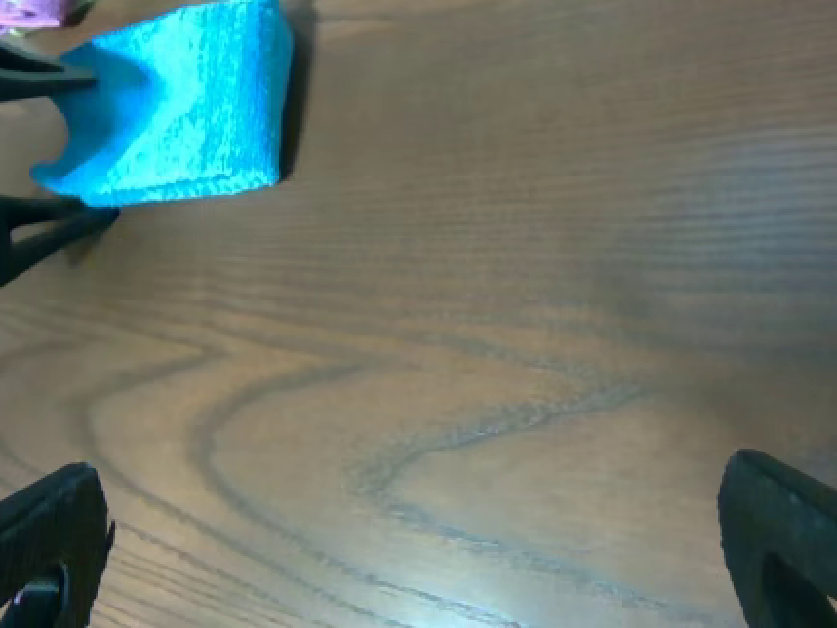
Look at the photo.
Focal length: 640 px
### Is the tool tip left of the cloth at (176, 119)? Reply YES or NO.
NO

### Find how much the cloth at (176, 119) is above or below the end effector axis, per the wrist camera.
up: 0.007 m

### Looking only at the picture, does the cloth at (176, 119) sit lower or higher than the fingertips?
higher

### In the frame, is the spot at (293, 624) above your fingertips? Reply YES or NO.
NO

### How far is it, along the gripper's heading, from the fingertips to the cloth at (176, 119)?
roughly 0.261 m

